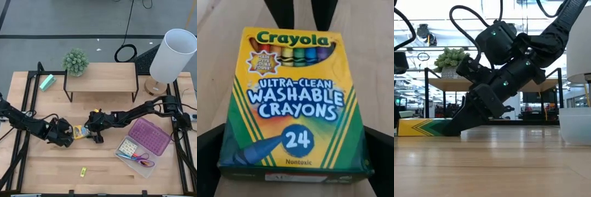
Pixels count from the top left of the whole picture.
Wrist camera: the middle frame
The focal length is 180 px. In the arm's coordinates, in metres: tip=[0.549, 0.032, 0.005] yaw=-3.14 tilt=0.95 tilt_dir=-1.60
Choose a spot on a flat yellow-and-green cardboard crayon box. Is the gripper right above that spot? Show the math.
Flat yellow-and-green cardboard crayon box: pixel (294, 101)
Where the gripper would land: (290, 129)
Error right in the image ≈ 0.000 m
Error up in the image ≈ 0.007 m
Image right, in the arm's axes = (cos(yaw), sin(yaw)) = (cos(-3.14), sin(-3.14)) = (-1.000, -0.002)
Image up, in the arm's axes = (-sin(yaw), cos(yaw)) = (0.002, -1.000)
Move = error right × image right + error up × image up = 0.000 × (-1.000, -0.002) + 0.007 × (0.002, -1.000) = (0.000, -0.007) m
Target = tip + move = (0.549, 0.032) + (0.000, -0.007) = (0.549, 0.025) m
Length of the move = √(0.000² + (-0.007)²) = 0.007 m
Lined up (within 0.02 m)? 0.007 < 0.02, so yes
